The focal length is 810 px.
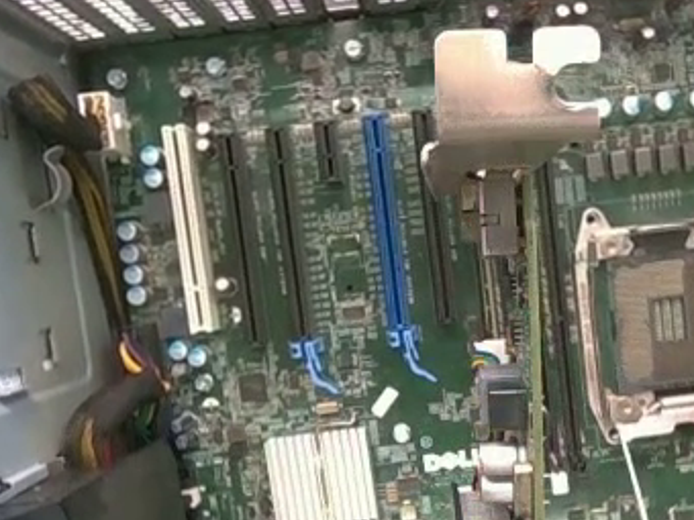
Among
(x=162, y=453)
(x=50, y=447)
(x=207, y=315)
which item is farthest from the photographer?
(x=207, y=315)

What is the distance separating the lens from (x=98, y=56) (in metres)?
0.359

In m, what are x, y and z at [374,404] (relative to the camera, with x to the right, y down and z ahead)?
(0.012, 0.063, 0.346)

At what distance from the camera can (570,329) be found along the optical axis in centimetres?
33.6

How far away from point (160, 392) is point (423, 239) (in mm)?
123

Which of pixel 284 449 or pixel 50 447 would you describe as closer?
pixel 50 447

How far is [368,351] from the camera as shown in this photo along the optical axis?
0.346 meters

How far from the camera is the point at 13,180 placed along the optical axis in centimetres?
29.7

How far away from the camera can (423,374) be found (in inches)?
13.32

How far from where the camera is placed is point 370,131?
0.345 metres

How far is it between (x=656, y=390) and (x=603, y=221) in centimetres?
7.7

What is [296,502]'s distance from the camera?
0.343 m

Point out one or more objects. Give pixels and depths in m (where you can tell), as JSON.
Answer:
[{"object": "gpu", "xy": [501, 449]}, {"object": "empty CPU socket", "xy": [672, 315], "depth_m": 0.332}]

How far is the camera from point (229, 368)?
13.86 inches

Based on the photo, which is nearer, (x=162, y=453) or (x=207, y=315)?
(x=162, y=453)

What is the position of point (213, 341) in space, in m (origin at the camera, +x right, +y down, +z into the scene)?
(-0.056, 0.035, 0.352)

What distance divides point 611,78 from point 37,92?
221 mm

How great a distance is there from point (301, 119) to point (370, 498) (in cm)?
16.4
